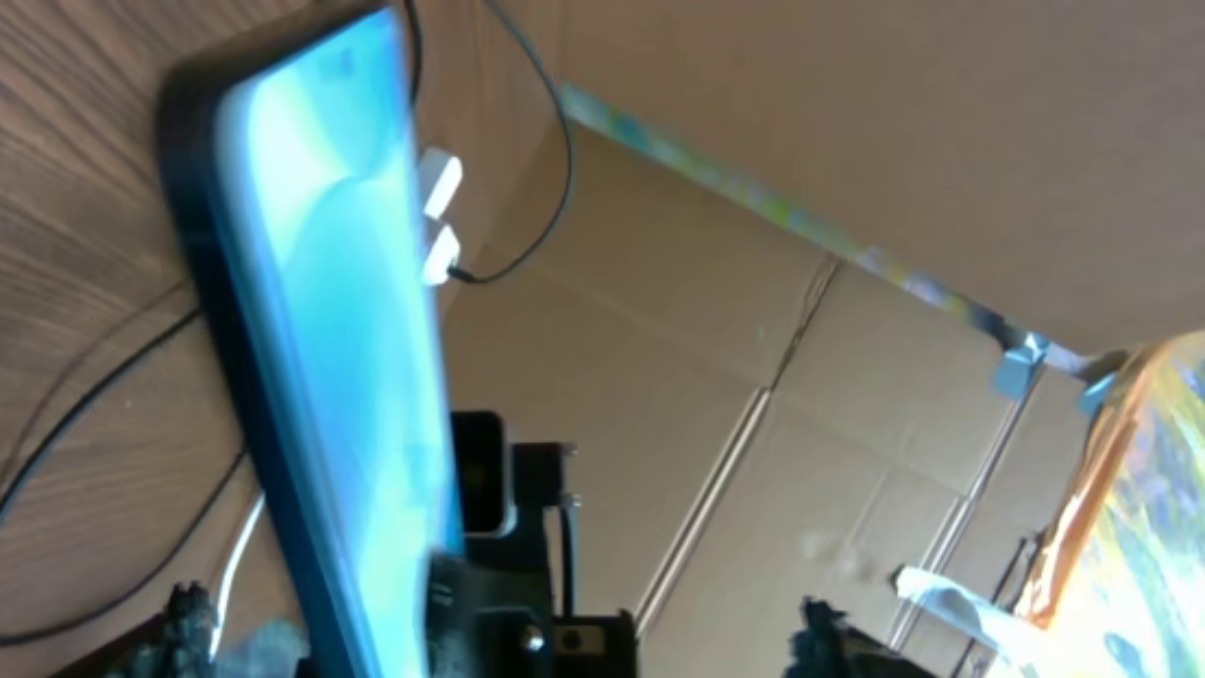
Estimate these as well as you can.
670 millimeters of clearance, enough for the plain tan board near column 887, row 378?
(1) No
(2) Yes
2
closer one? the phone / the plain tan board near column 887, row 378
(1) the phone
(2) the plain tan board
1
